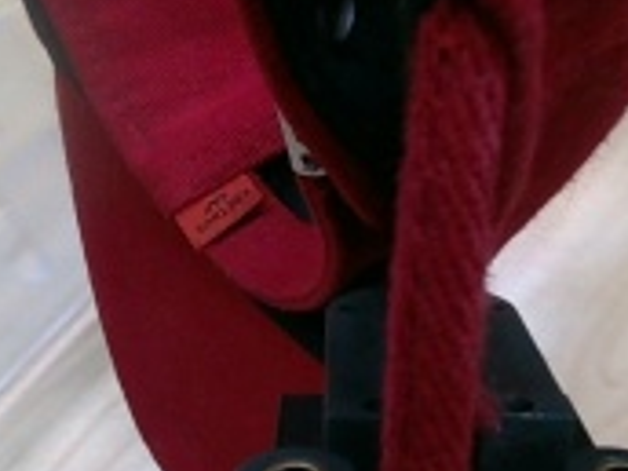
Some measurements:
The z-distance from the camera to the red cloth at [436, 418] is 6.7 centimeters.
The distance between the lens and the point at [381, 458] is 6.9 centimeters.
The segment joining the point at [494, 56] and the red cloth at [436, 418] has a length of 3.0 centimeters.
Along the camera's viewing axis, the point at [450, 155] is 6.4 centimeters out.
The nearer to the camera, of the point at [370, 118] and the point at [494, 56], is the point at [494, 56].
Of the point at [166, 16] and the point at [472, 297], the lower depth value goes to the point at [472, 297].
